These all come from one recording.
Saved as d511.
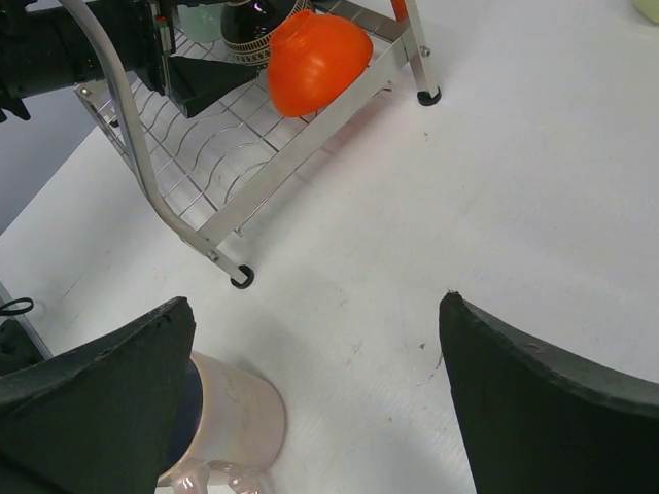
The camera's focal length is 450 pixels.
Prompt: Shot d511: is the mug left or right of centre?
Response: left

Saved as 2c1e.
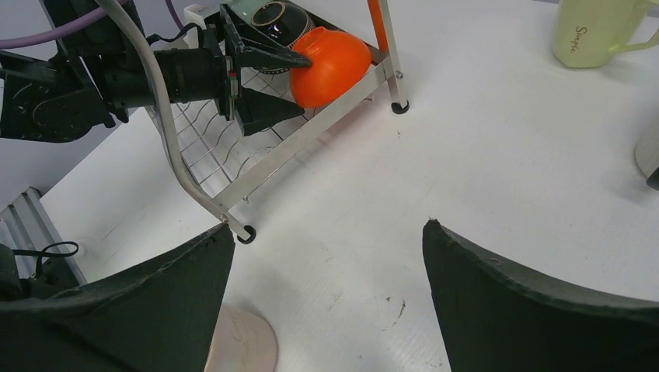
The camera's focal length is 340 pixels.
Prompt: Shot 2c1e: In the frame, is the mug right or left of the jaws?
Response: right

